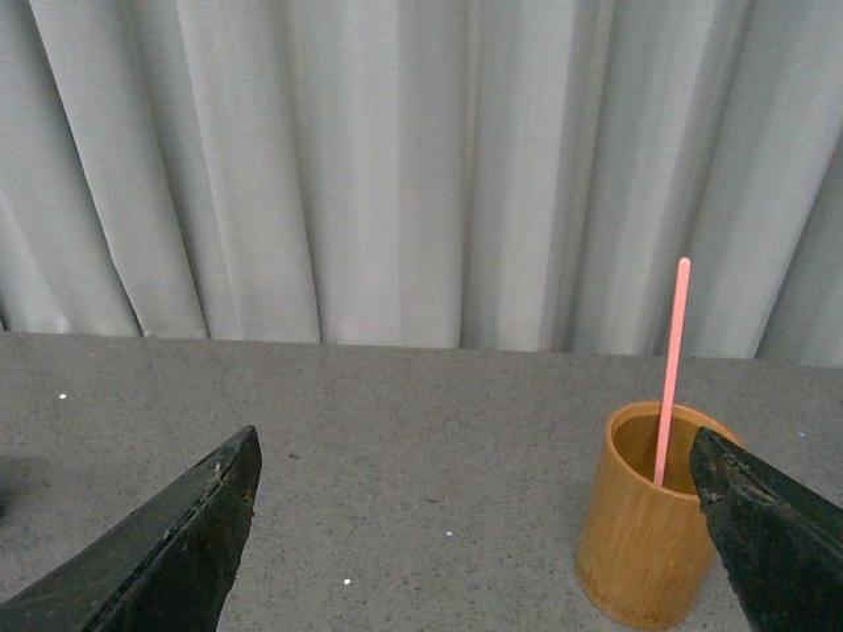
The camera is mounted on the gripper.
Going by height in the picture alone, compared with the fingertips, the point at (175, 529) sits lower.
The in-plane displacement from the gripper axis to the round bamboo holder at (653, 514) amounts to 0.122 m right and 0.171 m down.
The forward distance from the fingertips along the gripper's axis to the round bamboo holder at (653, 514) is 0.125 m.
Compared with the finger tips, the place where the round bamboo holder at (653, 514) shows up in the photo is lower.
